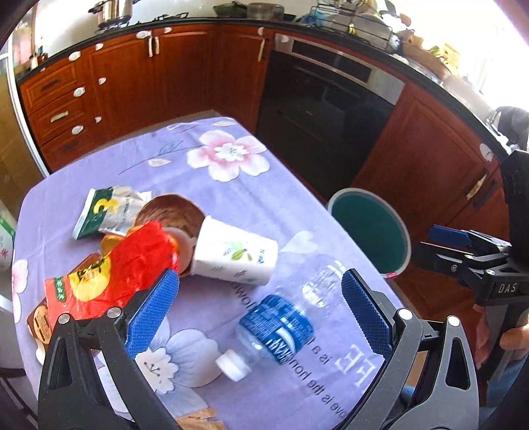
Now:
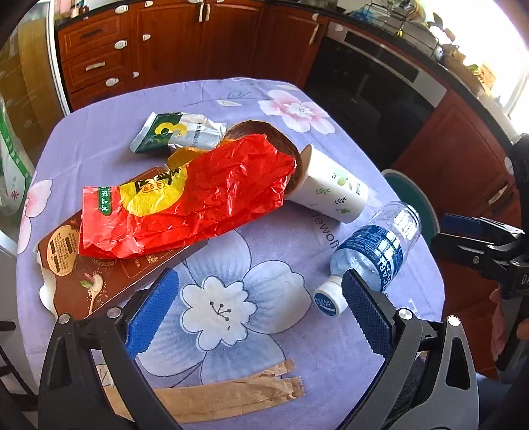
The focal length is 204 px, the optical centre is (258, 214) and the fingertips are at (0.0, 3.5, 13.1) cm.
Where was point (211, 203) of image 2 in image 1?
[125, 291]
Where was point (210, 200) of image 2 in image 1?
[124, 289]
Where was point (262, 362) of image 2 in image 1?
[189, 407]
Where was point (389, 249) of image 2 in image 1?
[285, 325]
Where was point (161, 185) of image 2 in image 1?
[94, 273]
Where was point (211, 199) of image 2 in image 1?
[125, 288]
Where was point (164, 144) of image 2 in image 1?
[98, 227]
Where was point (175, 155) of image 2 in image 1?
[103, 241]
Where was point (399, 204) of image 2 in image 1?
[326, 254]
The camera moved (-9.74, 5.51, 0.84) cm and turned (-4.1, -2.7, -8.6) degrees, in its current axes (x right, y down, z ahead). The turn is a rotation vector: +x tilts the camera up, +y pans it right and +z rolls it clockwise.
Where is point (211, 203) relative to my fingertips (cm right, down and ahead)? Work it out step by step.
In image 1: (125, 291)
Lens distortion: too large to triangulate
Depth ≈ 16.5 cm
Right of the camera = (x - centre x) * depth / focal length = (211 - 258) * 16.5 / 204 = -3.8 cm
Down from the camera = (y - centre y) * depth / focal length = (203 - 214) * 16.5 / 204 = -0.9 cm
From the fingertips = (right, down, depth) - fingertips = (-3.8, -0.9, 16.5) - (0.0, 3.5, 13.1) = (-3.8, -4.4, 3.4) cm
Would the fingertips close on that exact spot? no
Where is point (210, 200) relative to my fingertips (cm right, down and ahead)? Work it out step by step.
In image 1: (124, 289)
Lens distortion: too large to triangulate
Depth ≈ 16.6 cm
Right of the camera = (x - centre x) * depth / focal length = (210 - 258) * 16.6 / 204 = -3.9 cm
Down from the camera = (y - centre y) * depth / focal length = (200 - 214) * 16.6 / 204 = -1.1 cm
From the fingertips = (right, down, depth) - fingertips = (-3.9, -1.1, 16.6) - (0.0, 3.5, 13.1) = (-3.9, -4.6, 3.5) cm
Would the fingertips close on that exact spot? no
